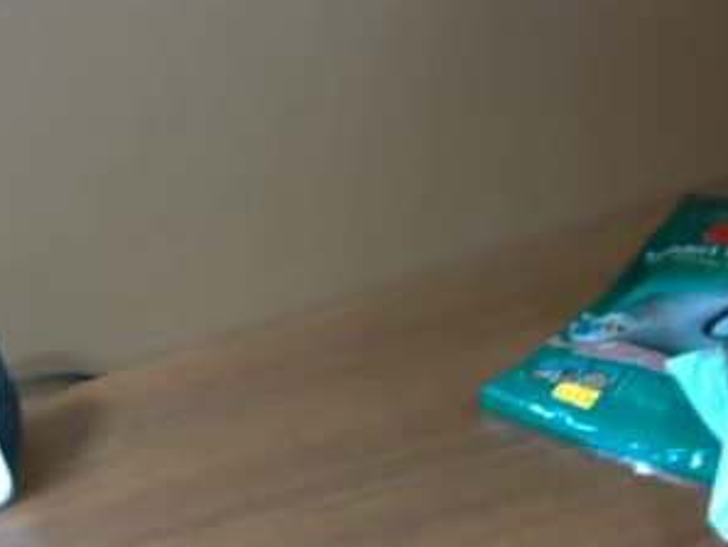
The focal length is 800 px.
Find the depth of the point at (x=444, y=447).
(A) 17.0 inches
(B) 9.9 inches
A

Find the depth of the point at (x=175, y=160).
(A) 12.0 inches
(B) 22.7 inches
B

Find the depth of the point at (x=452, y=121).
(A) 107.6 inches
(B) 51.0 inches
(C) 24.2 inches
C

Find the depth of the point at (x=297, y=204).
(A) 7.0 inches
(B) 24.0 inches
(C) 13.0 inches
B

Find the depth of the point at (x=148, y=214).
(A) 23.0 inches
(B) 2.2 inches
(C) 10.5 inches
(D) 4.8 inches
A

Find the depth of the point at (x=60, y=91).
(A) 21.3 inches
(B) 33.1 inches
A

